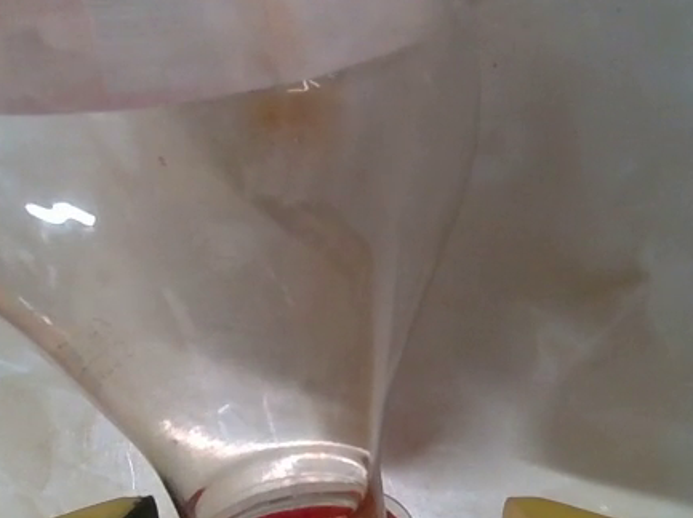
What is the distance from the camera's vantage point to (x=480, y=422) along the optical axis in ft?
0.34

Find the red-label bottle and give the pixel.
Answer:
(183, 269)

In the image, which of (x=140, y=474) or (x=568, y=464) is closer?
(x=568, y=464)

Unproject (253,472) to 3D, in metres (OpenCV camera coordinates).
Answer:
(-0.013, 0.030, 0.087)

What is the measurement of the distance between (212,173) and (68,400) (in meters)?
0.06

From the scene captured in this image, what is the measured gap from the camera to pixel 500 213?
9.8cm

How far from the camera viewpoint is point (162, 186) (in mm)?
105

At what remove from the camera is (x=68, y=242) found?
4.37 inches

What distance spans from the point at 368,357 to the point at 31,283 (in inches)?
2.54

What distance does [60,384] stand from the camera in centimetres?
12.4

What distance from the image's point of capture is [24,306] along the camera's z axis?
0.12 meters

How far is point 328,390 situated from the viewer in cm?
10.6

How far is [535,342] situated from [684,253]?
25mm

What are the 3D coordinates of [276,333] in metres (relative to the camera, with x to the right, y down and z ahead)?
(-0.012, 0.012, 0.104)

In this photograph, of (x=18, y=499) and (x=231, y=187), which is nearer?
(x=231, y=187)

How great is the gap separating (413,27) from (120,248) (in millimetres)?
60

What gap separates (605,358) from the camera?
3.86 inches
